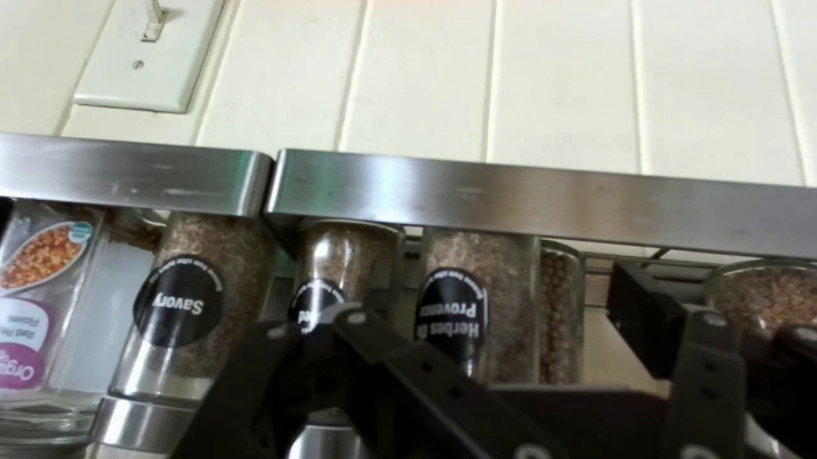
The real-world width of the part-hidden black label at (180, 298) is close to one inch.
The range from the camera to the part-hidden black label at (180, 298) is six inches.
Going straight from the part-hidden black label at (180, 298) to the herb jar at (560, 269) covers five inches.
